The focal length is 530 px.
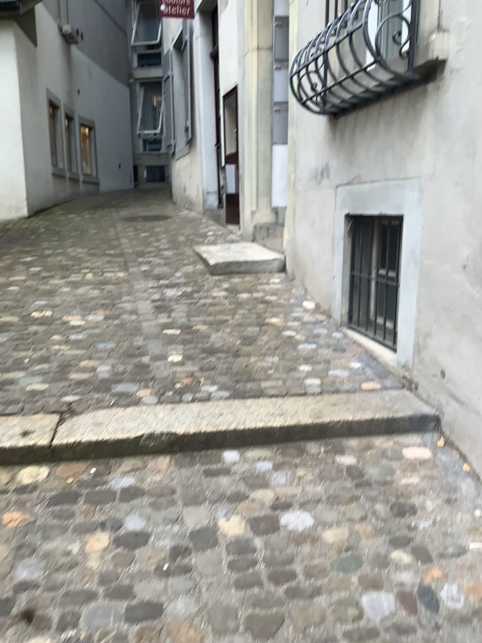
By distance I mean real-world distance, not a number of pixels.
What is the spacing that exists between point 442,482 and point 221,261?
2.92 m

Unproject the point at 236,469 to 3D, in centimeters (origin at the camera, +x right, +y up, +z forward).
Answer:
(-2, -62, 214)

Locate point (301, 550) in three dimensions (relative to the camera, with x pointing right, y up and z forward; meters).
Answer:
(0.21, -0.79, 1.79)

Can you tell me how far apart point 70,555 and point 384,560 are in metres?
1.02

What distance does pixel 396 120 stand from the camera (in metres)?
2.72

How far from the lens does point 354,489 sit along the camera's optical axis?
80.9 inches

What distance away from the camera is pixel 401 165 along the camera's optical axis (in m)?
2.69

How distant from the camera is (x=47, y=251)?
4.99 m

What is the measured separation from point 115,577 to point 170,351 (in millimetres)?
1469

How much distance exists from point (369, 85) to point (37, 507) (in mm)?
2372

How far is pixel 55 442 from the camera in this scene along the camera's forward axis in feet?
7.32

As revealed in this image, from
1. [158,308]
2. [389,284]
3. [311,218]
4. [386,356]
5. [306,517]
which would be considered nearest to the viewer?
[306,517]

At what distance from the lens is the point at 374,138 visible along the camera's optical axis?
2.99m

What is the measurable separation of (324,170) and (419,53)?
1440mm

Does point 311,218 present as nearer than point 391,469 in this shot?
No

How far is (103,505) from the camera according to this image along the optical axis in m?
1.94

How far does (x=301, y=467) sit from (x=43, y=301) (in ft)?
7.58

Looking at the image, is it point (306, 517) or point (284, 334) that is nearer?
point (306, 517)

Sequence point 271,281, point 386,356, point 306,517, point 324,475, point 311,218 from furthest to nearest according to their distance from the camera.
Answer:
point 271,281
point 311,218
point 386,356
point 324,475
point 306,517

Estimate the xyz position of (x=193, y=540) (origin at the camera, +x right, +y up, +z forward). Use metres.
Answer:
(-0.16, -0.76, 1.81)

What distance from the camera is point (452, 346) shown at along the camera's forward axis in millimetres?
2340

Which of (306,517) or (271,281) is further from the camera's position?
(271,281)

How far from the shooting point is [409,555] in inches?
69.8
